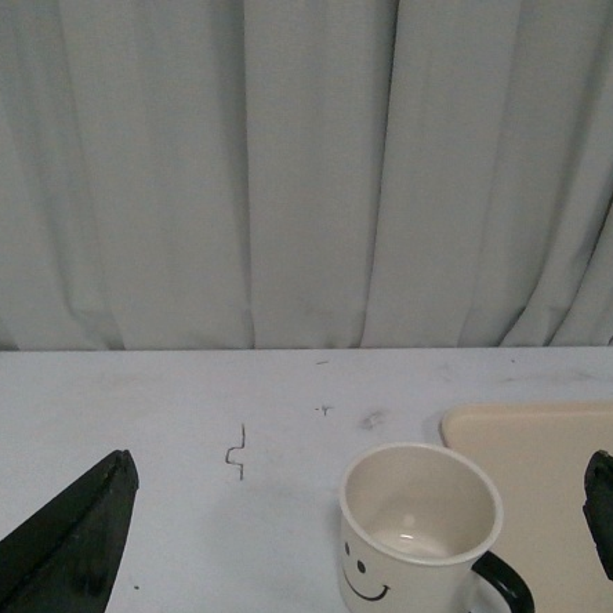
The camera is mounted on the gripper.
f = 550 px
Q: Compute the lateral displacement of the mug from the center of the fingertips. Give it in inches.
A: 3.1 inches to the right
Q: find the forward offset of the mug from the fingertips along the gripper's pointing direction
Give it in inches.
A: About 8.0 inches
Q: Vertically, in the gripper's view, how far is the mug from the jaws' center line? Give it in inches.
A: 9.1 inches down
